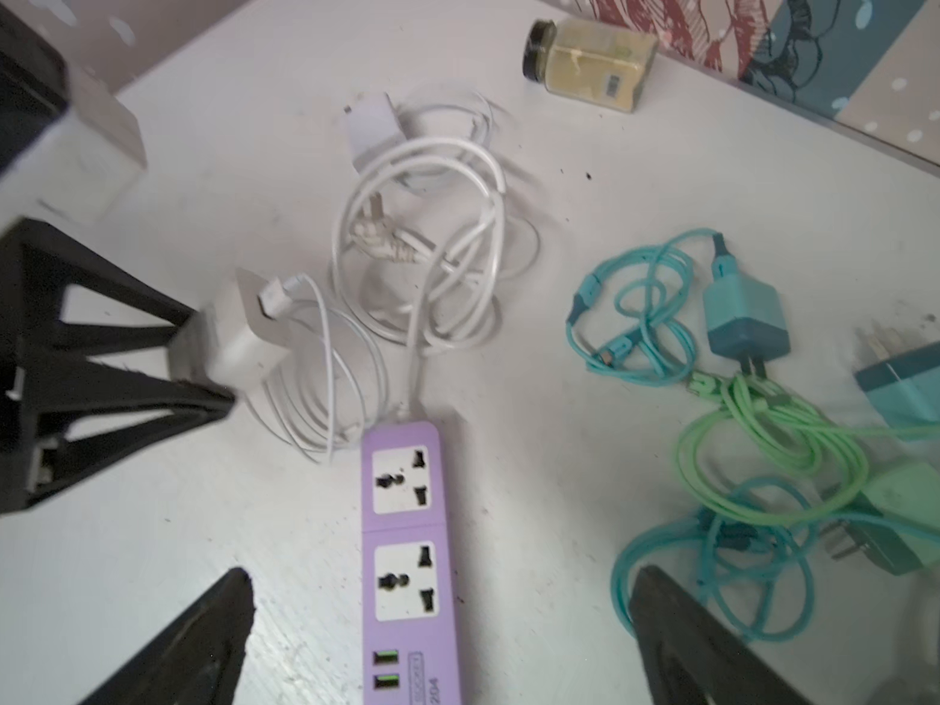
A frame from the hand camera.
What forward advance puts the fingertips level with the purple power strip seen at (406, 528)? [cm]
That'd be 10.0 cm.
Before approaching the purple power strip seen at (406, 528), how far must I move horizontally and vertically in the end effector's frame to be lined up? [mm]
It's 19 mm left and 95 mm down.
